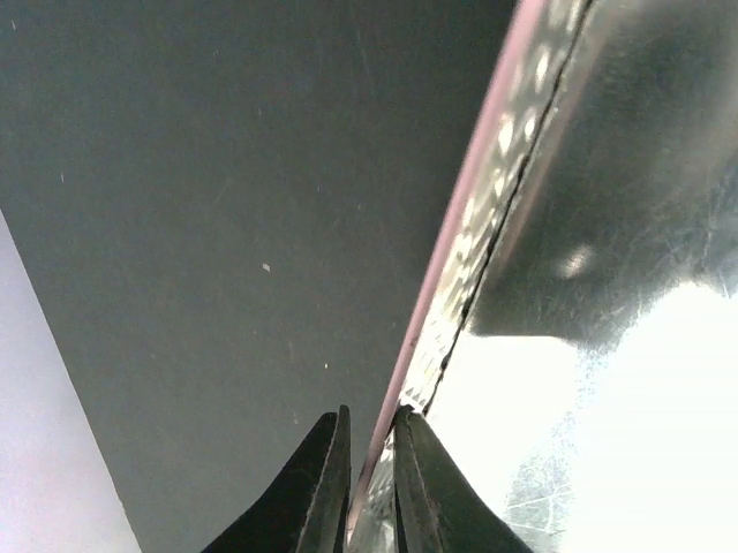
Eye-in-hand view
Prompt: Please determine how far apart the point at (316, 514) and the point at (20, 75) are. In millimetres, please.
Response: They're about 208 millimetres apart.

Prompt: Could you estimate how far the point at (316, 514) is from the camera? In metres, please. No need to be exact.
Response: Maybe 0.06 metres.

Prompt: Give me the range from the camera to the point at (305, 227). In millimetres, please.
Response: 131 millimetres or so.

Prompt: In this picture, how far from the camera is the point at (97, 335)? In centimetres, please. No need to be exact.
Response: Around 23 centimetres.

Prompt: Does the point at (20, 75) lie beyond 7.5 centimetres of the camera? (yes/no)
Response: yes

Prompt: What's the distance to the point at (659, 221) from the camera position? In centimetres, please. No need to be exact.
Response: That's 8 centimetres.

